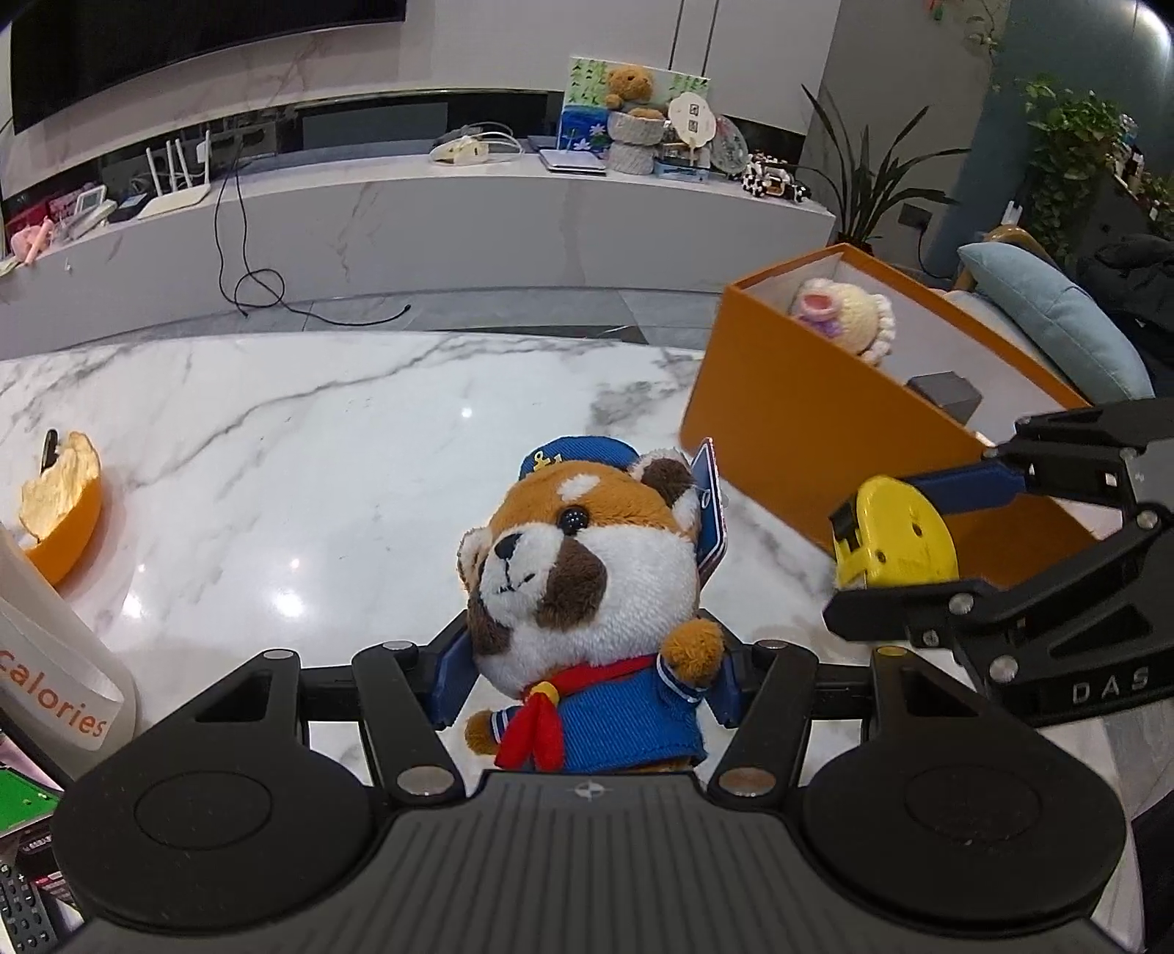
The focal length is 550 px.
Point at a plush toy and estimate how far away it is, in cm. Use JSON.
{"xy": [580, 574], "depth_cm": 11.7}
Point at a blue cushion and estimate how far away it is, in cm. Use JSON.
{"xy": [1037, 296], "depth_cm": 60.4}
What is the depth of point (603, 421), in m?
0.366
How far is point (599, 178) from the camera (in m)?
1.162
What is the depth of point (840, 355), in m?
0.247
